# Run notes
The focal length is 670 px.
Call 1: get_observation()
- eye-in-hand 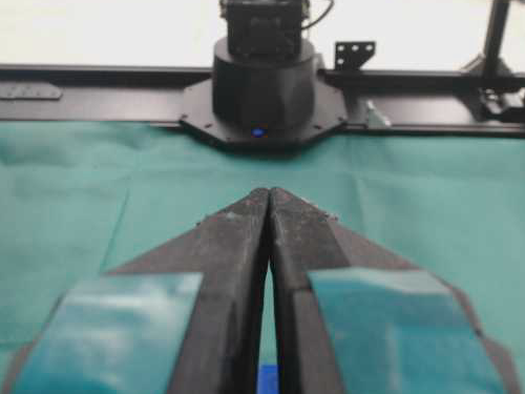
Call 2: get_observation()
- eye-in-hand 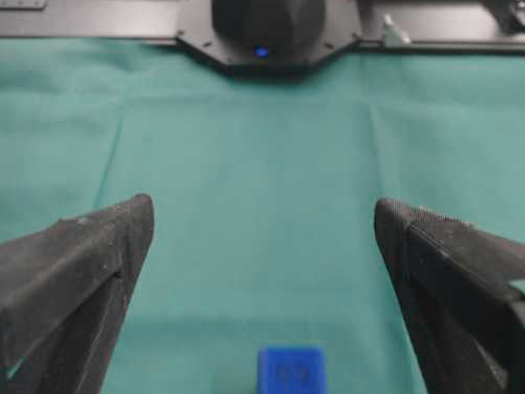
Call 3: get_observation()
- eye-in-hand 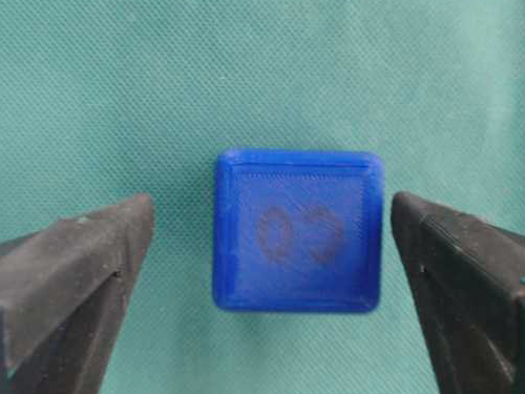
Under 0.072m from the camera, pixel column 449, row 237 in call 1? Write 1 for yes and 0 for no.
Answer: 0
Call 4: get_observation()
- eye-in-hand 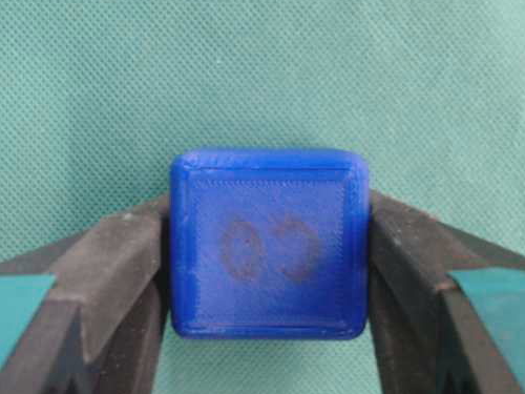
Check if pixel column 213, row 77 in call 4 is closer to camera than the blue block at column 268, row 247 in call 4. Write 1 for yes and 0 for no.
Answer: 0
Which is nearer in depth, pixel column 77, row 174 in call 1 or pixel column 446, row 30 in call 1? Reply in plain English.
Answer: It's pixel column 77, row 174 in call 1.
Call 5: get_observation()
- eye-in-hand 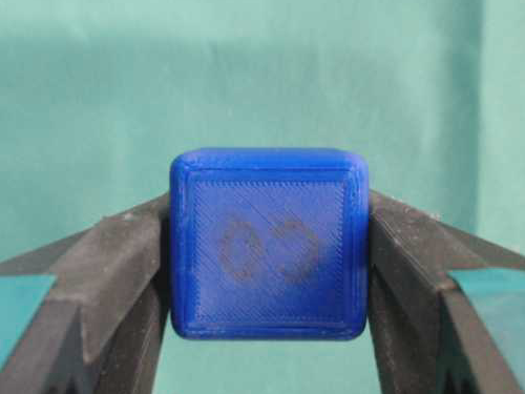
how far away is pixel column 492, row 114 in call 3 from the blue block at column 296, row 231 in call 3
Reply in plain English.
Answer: Roughly 0.08m.
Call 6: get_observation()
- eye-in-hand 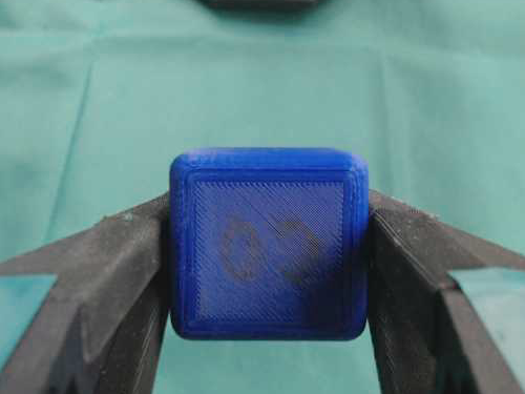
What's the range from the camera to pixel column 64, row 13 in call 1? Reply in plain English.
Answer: Its depth is about 3.14m.
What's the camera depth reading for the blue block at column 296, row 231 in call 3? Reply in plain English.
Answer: It's roughly 0.15m from the lens.
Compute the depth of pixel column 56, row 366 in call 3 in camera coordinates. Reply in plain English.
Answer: Depth: 0.13m.
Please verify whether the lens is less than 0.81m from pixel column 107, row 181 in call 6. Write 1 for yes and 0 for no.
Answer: 1
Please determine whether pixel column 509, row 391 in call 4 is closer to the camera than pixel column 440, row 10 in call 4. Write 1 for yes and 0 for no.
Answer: 1
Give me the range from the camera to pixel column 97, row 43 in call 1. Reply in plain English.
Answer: 2.80m from the camera.
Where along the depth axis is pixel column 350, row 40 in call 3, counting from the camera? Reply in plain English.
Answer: Close to 0.20m.
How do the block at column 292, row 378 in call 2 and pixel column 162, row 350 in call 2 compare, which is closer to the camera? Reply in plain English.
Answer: Looks like the block at column 292, row 378 in call 2.
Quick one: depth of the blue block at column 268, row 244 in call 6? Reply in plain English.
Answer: The camera is 0.15m from the blue block at column 268, row 244 in call 6.
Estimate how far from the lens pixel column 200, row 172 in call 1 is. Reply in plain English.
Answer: 0.72m.
